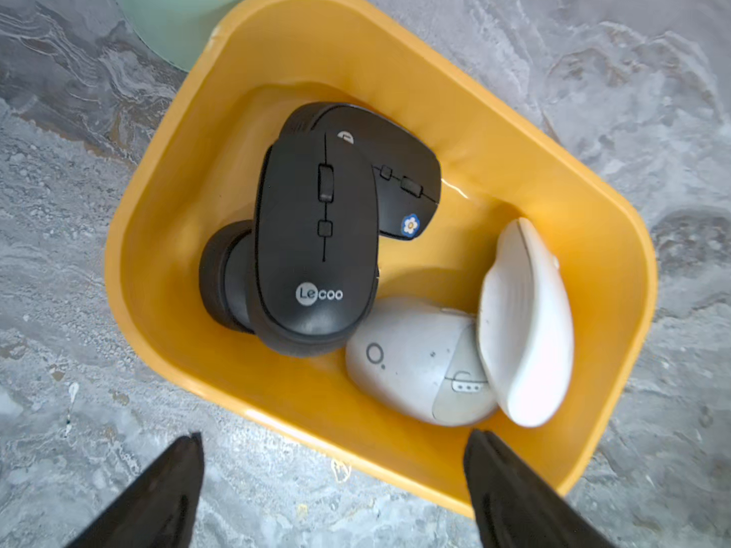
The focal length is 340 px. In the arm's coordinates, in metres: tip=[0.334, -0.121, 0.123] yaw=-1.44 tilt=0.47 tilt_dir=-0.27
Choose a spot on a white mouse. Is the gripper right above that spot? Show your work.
White mouse: at (412, 350)
Spot straight below the gripper: (299, 334)
Error right in the picture ≈ 0.056 m
Error up in the picture ≈ -0.001 m
Picture right, in the arm's axes = (cos(yaw), sin(yaw)) = (cos(-1.44), sin(-1.44)) = (0.130, -0.991)
Picture up, in the arm's axes = (-sin(yaw), cos(yaw)) = (0.991, 0.130)
Move = error right × picture right + error up × picture up = 0.056 × (0.130, -0.991) + (-0.001) × (0.991, 0.130) = (0.006, -0.056) m
New position = tip + move = (0.334, -0.121) + (0.006, -0.056) = (0.340, -0.177) m
Distance to move = √(0.006² + (-0.056)²) = 0.056 m
Lined up (within 0.02 m)? 0.056 ≥ 0.02, so no
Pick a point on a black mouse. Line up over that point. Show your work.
Black mouse: at (405, 163)
Spot straight below the gripper: (299, 334)
Error right in the picture ≈ 0.057 m
Error up in the picture ≈ 0.092 m
Picture right, in the arm's axes = (cos(yaw), sin(yaw)) = (cos(-1.44), sin(-1.44)) = (0.130, -0.991)
Picture up, in the arm's axes = (-sin(yaw), cos(yaw)) = (0.991, 0.130)
Move = error right × picture right + error up × picture up = 0.057 × (0.130, -0.991) + 0.092 × (0.991, 0.130) = (0.099, -0.045) m
New position = tip + move = (0.334, -0.121) + (0.099, -0.045) = (0.433, -0.166) m
Distance to move = √(0.099² + (-0.045)²) = 0.109 m
Lined up before the move (within 0.02 m)? 0.109 ≥ 0.02, so no
